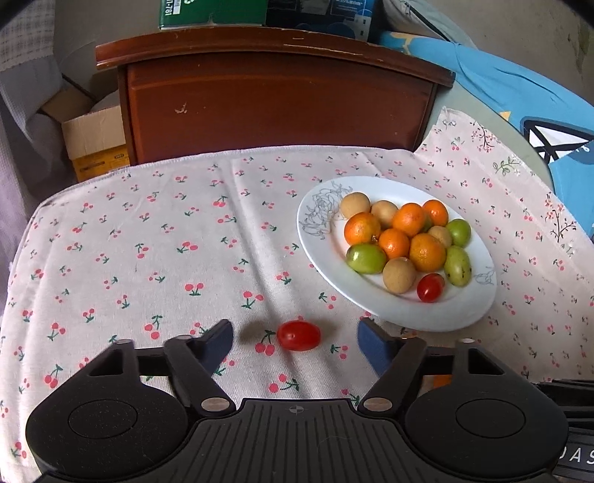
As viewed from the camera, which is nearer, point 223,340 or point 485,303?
point 223,340

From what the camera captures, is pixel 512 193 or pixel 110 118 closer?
pixel 512 193

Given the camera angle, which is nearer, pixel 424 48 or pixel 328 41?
pixel 328 41

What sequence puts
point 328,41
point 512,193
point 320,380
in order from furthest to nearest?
point 512,193, point 328,41, point 320,380

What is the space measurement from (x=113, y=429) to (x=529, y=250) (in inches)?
16.92

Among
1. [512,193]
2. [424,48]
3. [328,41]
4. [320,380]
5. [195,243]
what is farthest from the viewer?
[424,48]

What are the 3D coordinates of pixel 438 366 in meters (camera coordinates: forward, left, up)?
(0.082, -0.049, -0.038)

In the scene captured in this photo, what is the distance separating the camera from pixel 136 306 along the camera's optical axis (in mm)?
174

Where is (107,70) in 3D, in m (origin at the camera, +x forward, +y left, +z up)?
(0.443, 0.468, 0.459)

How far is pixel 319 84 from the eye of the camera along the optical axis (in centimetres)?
30.3

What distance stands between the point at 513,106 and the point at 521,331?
0.295 meters

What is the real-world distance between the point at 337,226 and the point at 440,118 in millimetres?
299

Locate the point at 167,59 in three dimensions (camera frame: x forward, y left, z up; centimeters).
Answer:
(21.8, 14.0, 21.3)

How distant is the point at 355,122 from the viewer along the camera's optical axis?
0.364 metres

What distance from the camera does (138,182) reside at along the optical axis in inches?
10.89

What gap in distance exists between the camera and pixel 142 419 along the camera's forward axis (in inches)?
1.99

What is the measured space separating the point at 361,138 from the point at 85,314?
0.411m

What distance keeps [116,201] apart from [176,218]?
8.7cm

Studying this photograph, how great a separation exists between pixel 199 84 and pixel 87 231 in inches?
7.89

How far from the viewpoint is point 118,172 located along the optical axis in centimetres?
27.8

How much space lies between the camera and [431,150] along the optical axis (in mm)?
401

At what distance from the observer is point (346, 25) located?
0.401 m

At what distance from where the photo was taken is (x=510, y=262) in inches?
10.48
